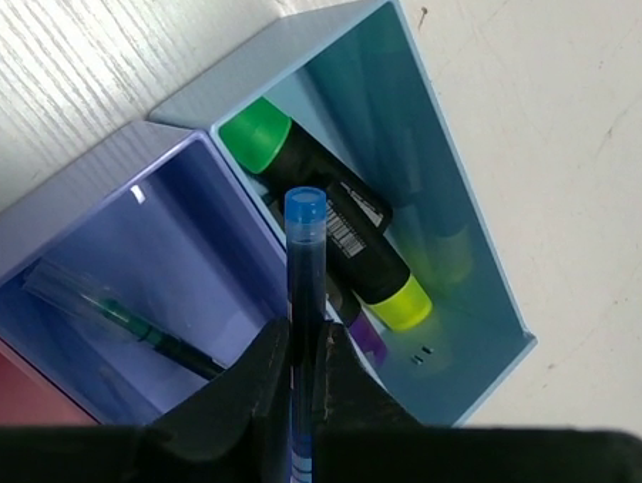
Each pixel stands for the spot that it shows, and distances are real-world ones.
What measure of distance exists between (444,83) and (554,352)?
0.219 meters

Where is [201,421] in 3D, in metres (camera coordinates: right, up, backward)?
(-0.017, -0.026, -0.080)

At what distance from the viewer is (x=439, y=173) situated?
0.719ft

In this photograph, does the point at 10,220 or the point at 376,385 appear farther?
the point at 10,220

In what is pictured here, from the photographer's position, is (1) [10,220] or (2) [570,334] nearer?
(1) [10,220]

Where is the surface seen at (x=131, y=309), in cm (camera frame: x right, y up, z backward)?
(-7.6, -2.8, -22.4)

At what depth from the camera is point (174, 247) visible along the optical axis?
0.746 ft

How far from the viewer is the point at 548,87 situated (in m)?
0.325

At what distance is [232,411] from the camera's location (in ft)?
0.278

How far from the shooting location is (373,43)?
191mm

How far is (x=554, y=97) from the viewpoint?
0.330 meters

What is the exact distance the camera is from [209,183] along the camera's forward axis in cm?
18.6

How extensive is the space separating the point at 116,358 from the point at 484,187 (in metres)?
0.214

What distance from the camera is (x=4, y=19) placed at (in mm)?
184

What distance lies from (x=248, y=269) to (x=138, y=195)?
0.053 meters

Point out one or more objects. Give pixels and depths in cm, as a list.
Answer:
- thin blue pen (303,258): 12.5 cm

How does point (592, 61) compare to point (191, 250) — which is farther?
point (592, 61)

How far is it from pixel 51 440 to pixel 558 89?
0.349 meters
